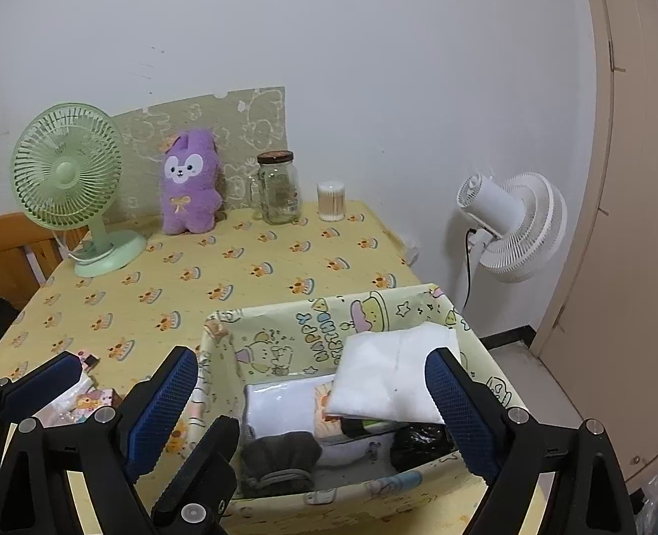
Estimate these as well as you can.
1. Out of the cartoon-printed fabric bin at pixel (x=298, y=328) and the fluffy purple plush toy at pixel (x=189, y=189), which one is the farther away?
the fluffy purple plush toy
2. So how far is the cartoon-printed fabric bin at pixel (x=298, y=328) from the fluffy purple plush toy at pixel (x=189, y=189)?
approximately 45.5 cm
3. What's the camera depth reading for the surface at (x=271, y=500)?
approximately 11.2 cm
